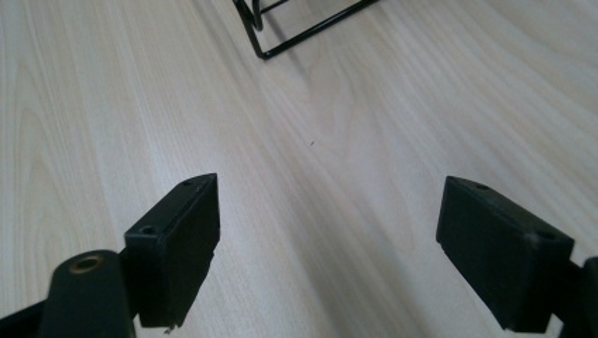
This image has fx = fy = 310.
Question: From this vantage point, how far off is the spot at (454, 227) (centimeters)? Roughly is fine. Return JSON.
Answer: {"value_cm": 9}

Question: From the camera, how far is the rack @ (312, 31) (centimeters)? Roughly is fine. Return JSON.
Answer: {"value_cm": 19}

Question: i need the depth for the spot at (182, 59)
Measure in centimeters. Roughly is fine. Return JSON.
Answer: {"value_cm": 20}

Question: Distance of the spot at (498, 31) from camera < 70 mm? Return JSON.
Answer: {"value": false}

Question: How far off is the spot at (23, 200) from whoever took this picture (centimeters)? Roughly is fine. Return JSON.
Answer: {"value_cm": 18}

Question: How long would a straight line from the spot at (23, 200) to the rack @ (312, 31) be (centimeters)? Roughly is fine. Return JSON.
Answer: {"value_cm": 20}

